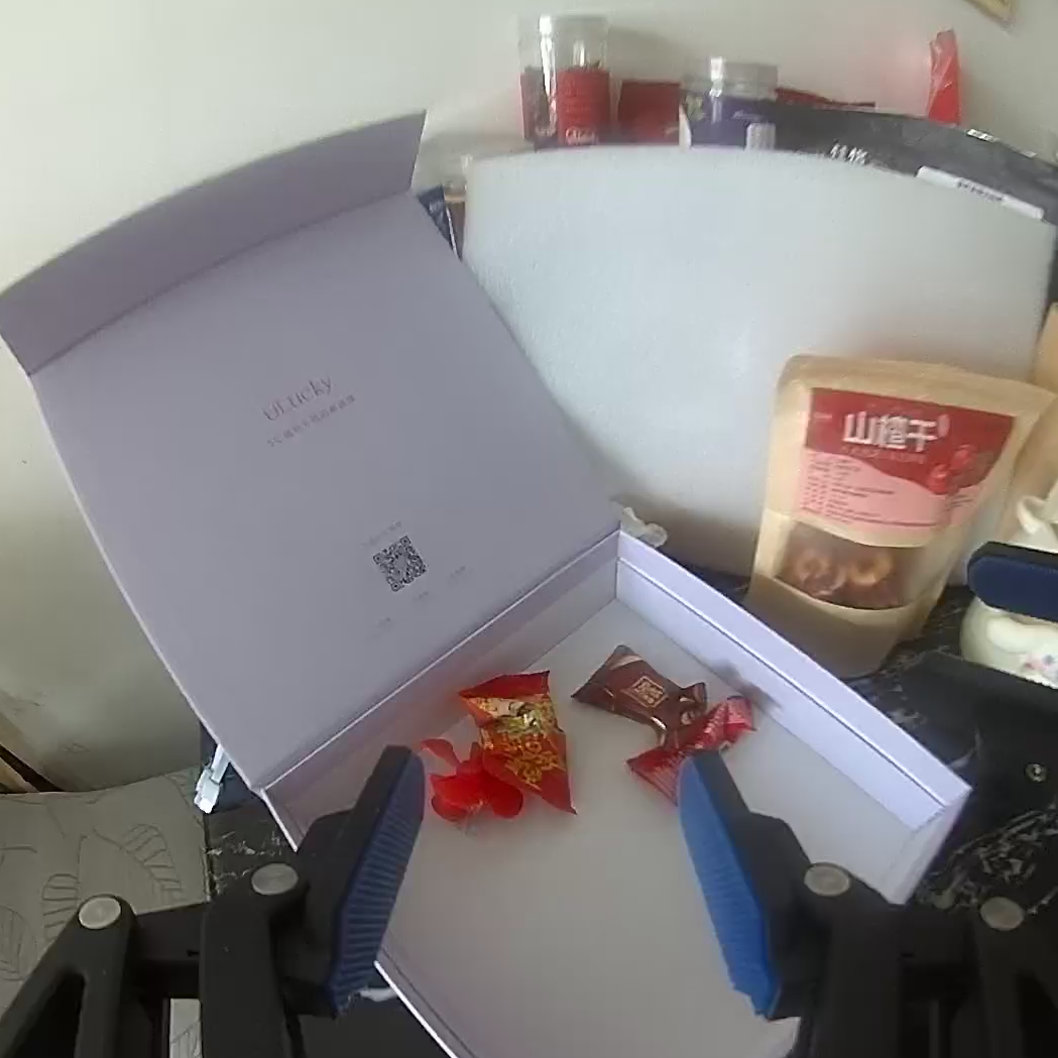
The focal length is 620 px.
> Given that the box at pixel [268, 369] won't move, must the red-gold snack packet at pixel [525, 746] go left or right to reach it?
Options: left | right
left
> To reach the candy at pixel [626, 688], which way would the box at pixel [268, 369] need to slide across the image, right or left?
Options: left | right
right
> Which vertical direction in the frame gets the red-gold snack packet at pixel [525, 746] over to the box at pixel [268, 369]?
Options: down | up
up
